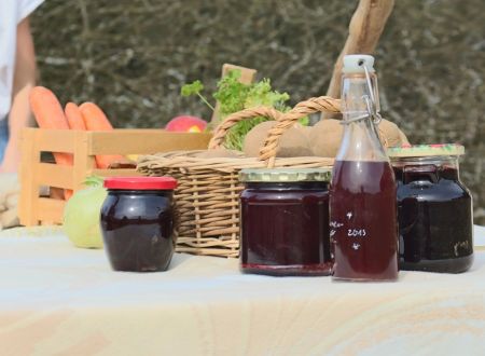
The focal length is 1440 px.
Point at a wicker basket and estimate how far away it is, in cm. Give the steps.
Position in the image: (222, 180)
Edge pixels: (177, 241), (323, 96)
Span in the image = sqrt((323 - 177)^2 + (241 - 96)^2) = 206 px
True span: about 20.7 cm
Distance from the camera = focal length * true span / span in the image = 1440 * 20.7 / 206 = 144.7 cm
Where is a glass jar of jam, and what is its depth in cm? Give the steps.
Position in the image: (432, 209)
Edge pixels: (423, 145), (443, 272)
Span in the image = sqrt((443 - 423)^2 + (272 - 145)^2) = 129 px
True span: about 11.8 cm
Distance from the camera = focal length * true span / span in the image = 1440 * 11.8 / 129 = 131.7 cm
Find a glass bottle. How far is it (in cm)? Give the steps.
Position in the image: (362, 185)
Edge pixels: (358, 55), (366, 279)
Span in the image = sqrt((366 - 358)^2 + (279 - 55)^2) = 224 px
True span: about 19.9 cm
Distance from the camera = focal length * true span / span in the image = 1440 * 19.9 / 224 = 127.9 cm
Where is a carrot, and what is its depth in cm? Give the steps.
Position in the image: (50, 119)
Edge pixels: (39, 86), (71, 194)
Span in the image = sqrt((71 - 39)^2 + (194 - 86)^2) = 113 px
True span: about 15.0 cm
Distance from the camera = focal length * true span / span in the image = 1440 * 15.0 / 113 = 191.2 cm
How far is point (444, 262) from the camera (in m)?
1.329
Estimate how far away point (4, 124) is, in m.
2.311
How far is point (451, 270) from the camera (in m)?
1.334
